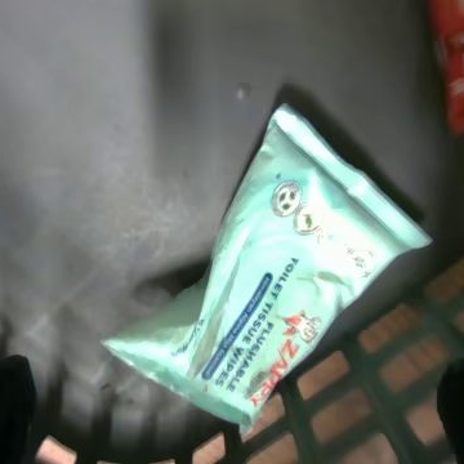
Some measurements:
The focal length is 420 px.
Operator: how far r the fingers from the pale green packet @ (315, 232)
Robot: Around 8.8 cm
